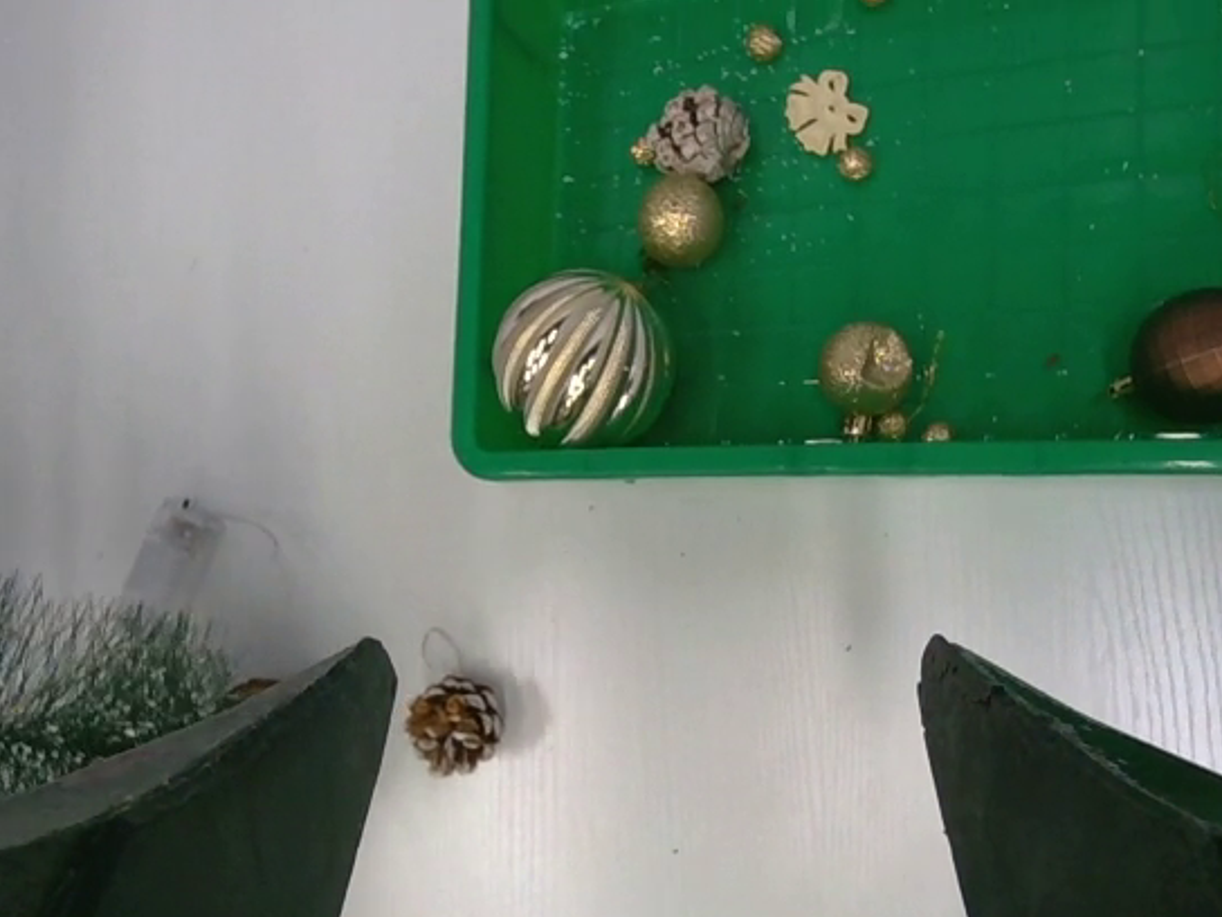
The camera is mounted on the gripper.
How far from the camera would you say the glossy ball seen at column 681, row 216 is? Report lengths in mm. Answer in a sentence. The depth of the glossy ball seen at column 681, row 216 is 365 millimeters.
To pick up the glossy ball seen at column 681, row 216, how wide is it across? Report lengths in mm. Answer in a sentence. The true width of the glossy ball seen at column 681, row 216 is 36 millimeters.
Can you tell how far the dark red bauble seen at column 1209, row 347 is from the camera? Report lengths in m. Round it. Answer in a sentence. The dark red bauble seen at column 1209, row 347 appears at a camera distance of 0.29 meters.
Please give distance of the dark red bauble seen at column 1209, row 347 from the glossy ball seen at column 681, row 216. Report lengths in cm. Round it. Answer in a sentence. The glossy ball seen at column 681, row 216 lies at a distance from the dark red bauble seen at column 1209, row 347 of about 20 centimeters.
